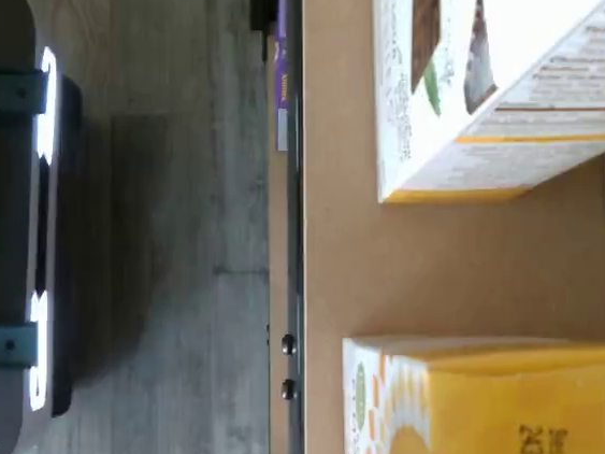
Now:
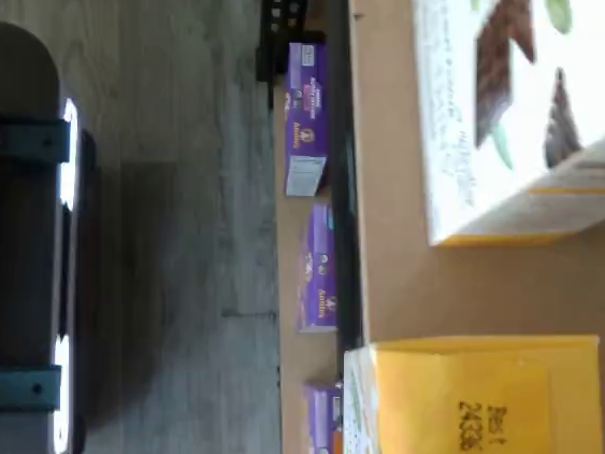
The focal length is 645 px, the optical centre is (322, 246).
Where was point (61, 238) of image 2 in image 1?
[38, 191]
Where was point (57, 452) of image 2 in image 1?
[34, 409]
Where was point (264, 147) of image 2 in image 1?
[258, 101]
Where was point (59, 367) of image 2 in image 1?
[35, 323]
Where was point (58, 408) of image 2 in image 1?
[35, 364]
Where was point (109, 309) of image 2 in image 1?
[98, 264]
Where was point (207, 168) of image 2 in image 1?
[199, 121]
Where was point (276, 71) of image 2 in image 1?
[269, 19]
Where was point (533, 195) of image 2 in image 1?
[464, 145]
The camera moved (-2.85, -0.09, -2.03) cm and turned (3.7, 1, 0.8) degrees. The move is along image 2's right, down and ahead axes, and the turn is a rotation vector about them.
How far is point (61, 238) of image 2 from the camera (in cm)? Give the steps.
Same point in image 1: (38, 191)
Lens distortion: small
Corrected for the turn = (38, 191) rotated by (-3.7, -1, -0.8) degrees = (25, 237)
Disparity in x = 25 - 61 = -36 px
Pixels from centre = 25 - 322 = -297 px
Depth = (focal length * move right - pixels from centre * move ahead) / disparity = (645 * (-2.85) - (-297) * (-2.03)) / (-36) = (-1838.25 - 602.91) / (-36) = -2441.16 / (-36) = 67.8 cm
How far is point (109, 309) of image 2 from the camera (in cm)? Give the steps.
Same point in image 1: (98, 264)
Lens distortion: small
Corrected for the turn = (98, 264) rotated by (-3.7, -1, -0.8) degrees = (85, 309)
Disparity in x = 85 - 109 = -24 px
Pixels from centre = 85 - 322 = -237 px
Depth = (focal length * move right - pixels from centre * move ahead) / disparity = (645 * (-2.85) - (-237) * (-2.03)) / (-24) = (-1838.25 - 481.11) / (-24) = -2319.36 / (-24) = 96.6 cm
